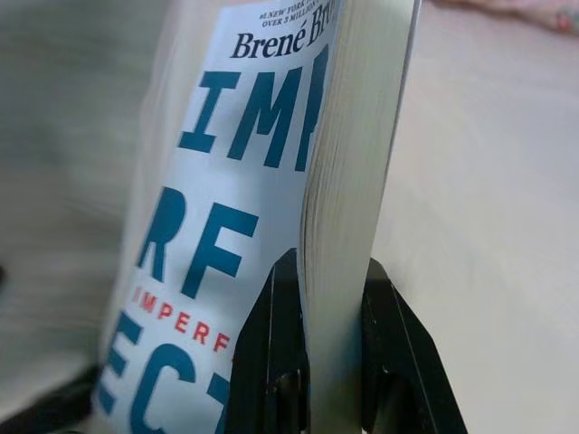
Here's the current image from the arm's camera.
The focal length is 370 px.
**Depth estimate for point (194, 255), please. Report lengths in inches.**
approximately 5.8 inches

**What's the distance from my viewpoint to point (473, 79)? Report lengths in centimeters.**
approximately 27.5 centimeters

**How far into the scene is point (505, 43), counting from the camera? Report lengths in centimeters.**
approximately 29.3 centimeters

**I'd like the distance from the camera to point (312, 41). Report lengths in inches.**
approximately 5.5 inches

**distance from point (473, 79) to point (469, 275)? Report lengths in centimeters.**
approximately 14.8 centimeters

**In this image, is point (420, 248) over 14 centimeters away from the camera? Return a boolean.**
true

